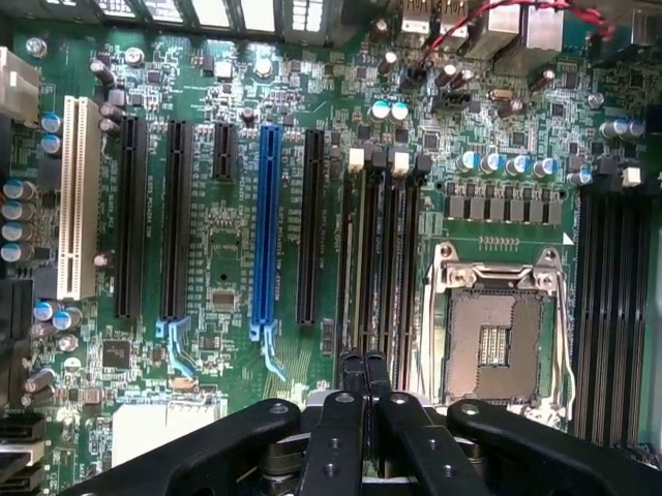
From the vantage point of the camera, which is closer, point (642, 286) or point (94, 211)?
point (94, 211)

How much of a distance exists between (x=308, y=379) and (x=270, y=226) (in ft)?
0.251

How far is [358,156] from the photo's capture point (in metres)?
0.179

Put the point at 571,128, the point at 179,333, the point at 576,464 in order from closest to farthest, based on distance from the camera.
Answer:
the point at 576,464 → the point at 179,333 → the point at 571,128

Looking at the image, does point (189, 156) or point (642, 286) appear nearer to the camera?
point (189, 156)

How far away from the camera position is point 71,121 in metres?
0.169

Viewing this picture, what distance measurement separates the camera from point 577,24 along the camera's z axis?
0.642ft

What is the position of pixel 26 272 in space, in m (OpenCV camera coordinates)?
(-0.137, 0.009, 0.181)

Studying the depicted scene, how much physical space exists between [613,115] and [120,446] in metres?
0.292

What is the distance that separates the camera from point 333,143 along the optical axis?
0.196 meters

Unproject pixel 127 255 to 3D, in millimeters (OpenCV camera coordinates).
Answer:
(-89, 1, 178)

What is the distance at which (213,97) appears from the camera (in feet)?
0.623

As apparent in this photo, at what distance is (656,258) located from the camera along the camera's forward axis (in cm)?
21.6

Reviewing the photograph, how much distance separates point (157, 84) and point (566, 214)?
212mm

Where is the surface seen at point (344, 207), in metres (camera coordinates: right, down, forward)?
(0.007, -0.022, 0.195)

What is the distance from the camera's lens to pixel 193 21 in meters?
0.180

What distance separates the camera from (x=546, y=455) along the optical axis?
84mm

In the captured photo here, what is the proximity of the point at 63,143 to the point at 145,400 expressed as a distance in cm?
12.0

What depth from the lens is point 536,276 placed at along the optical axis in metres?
0.204

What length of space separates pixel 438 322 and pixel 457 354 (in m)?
0.019

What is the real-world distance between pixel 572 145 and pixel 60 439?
0.288m

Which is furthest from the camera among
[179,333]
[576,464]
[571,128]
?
[571,128]

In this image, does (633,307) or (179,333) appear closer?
(179,333)
